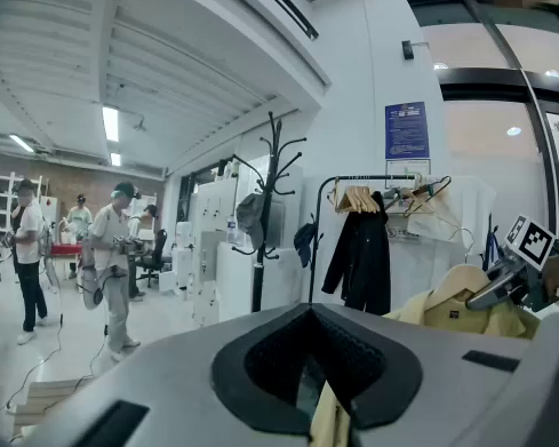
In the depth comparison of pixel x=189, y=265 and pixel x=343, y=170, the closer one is pixel x=343, y=170.
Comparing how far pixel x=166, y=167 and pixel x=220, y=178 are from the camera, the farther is pixel x=166, y=167.
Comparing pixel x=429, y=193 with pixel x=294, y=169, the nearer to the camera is pixel x=429, y=193.
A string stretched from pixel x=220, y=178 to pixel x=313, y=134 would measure 105 centimetres.
